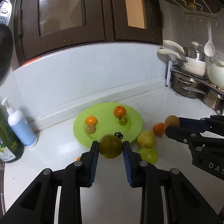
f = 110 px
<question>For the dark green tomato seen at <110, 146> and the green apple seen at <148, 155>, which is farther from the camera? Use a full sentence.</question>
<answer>For the dark green tomato seen at <110, 146> versus the green apple seen at <148, 155>, the deeper object is the green apple.</answer>
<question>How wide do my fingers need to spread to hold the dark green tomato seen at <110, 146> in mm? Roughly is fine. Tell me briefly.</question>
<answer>The dark green tomato seen at <110, 146> measures 26 mm across.</answer>
